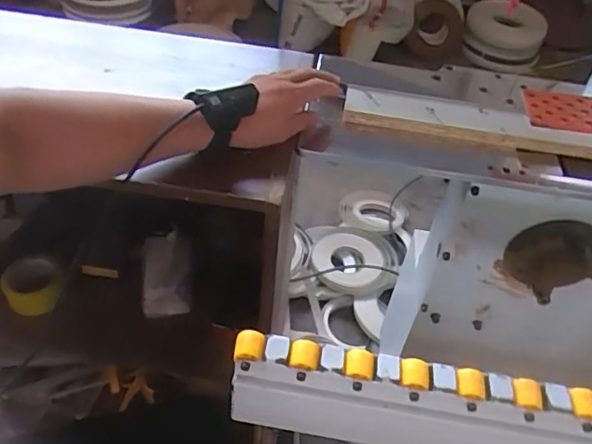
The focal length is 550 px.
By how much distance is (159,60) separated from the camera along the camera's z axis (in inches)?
33.45

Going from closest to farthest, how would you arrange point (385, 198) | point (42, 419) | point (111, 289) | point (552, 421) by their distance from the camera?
1. point (552, 421)
2. point (111, 289)
3. point (42, 419)
4. point (385, 198)

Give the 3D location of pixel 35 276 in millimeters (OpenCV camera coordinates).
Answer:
(-479, 101, 1008)

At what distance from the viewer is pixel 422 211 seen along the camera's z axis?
76.70 inches

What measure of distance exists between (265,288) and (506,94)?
0.455 meters

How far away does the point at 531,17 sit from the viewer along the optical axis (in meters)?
2.492

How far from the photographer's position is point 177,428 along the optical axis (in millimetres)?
1279

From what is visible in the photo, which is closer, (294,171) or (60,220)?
(294,171)

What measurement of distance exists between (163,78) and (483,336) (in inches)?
27.05

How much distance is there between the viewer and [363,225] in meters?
1.879

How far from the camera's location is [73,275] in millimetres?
1056

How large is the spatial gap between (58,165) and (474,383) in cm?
44.6

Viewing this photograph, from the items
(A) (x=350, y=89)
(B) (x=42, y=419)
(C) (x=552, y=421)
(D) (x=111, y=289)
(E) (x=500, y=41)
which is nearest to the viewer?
(C) (x=552, y=421)

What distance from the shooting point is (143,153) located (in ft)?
2.016

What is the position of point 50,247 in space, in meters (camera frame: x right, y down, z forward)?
(-0.492, 0.051, 1.098)

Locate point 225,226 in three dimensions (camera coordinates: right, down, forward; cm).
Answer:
(-13.0, 0.9, 101.8)

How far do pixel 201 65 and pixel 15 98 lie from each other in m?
0.410

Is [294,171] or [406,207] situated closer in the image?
[294,171]

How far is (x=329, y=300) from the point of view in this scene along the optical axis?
64.37 inches

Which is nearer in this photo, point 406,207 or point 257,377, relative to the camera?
point 257,377

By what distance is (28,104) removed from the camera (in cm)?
49.1

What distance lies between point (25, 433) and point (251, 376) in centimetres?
97.3

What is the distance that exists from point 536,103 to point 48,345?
96.1 centimetres
